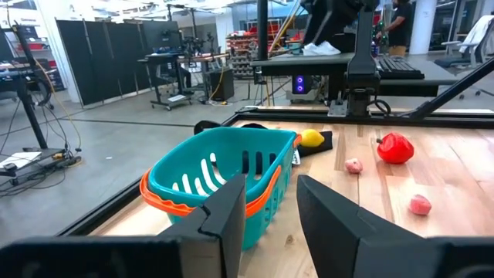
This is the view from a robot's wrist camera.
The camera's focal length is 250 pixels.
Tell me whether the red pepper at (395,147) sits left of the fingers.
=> nope
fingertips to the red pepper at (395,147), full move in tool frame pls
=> right by 265 mm; down by 116 mm; forward by 341 mm
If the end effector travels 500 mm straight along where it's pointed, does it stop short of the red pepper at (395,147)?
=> nope
